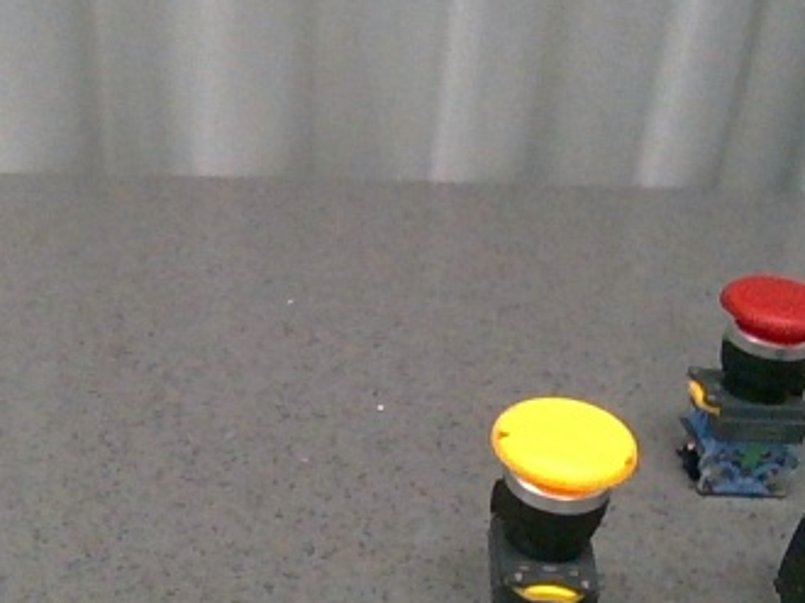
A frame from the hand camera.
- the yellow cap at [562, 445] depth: 10 inches
